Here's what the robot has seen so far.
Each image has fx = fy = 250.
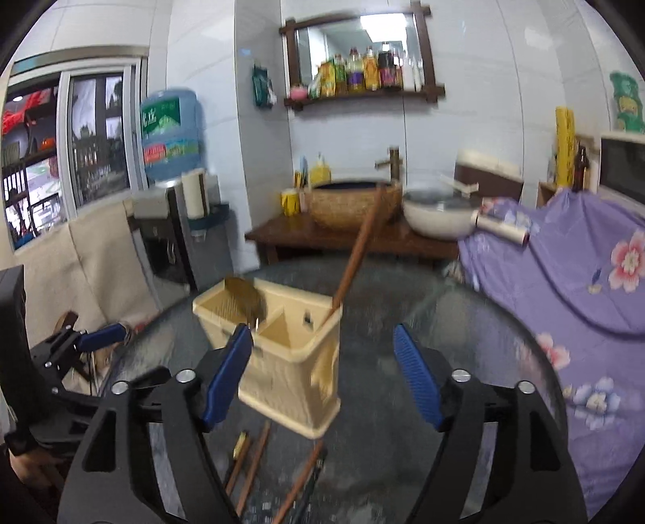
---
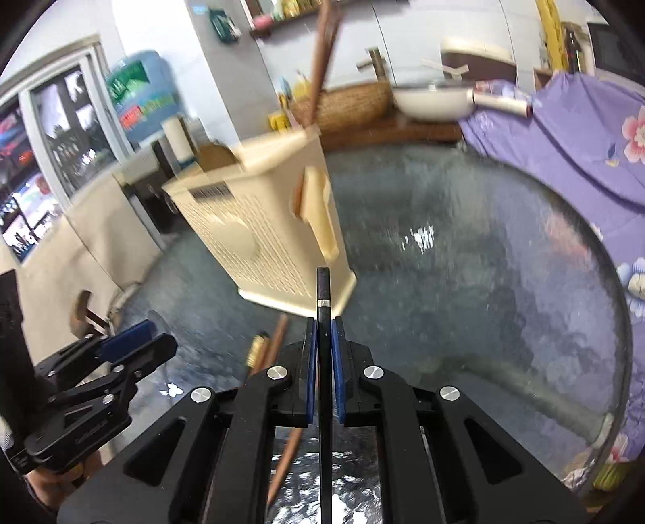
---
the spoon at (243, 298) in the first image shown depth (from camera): 26.2 centimetres
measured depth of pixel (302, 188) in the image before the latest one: 117.2 centimetres
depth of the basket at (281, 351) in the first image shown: 17.2 centimetres
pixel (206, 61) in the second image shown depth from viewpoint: 63.8 centimetres
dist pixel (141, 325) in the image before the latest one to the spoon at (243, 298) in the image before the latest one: 58.8 centimetres
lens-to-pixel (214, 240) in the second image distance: 21.6 centimetres
